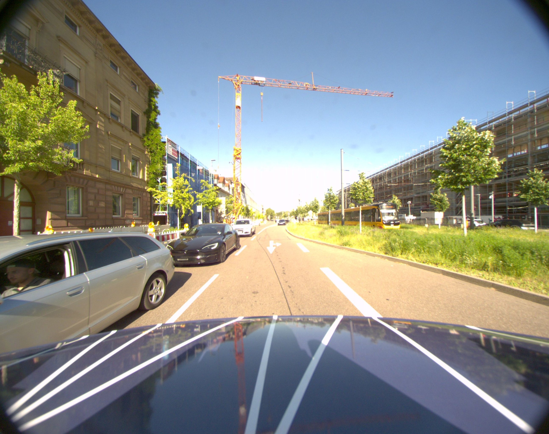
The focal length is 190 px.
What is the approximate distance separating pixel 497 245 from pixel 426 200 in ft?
218

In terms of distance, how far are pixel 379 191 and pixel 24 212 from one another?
3471 inches

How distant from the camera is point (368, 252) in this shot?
8378mm

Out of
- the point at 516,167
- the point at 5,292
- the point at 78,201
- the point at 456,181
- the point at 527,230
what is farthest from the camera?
the point at 516,167

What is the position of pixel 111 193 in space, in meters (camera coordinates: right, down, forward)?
(-12.31, -1.90, 14.45)

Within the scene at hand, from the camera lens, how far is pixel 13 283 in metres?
2.07

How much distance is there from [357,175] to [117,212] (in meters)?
23.3

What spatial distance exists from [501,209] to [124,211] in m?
65.3

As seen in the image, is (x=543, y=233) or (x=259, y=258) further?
(x=543, y=233)

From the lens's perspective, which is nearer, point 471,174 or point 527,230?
point 471,174

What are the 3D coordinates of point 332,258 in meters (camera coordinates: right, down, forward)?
(2.24, 1.57, 7.68)

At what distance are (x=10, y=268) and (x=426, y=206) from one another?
7006cm

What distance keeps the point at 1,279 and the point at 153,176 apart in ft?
65.2

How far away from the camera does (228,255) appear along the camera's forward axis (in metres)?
8.67

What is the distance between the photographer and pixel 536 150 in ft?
101

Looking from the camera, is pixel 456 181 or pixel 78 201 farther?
pixel 78 201

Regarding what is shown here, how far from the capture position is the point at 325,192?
27.6 m

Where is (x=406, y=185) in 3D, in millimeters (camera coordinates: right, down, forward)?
(43236, -11000, 63674)

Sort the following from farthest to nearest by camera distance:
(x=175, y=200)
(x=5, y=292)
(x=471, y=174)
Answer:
(x=175, y=200) > (x=471, y=174) > (x=5, y=292)

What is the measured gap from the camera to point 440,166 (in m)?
8.78

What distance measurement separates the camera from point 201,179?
1111 inches

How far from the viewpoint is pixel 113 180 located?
1463cm

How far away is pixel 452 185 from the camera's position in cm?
800
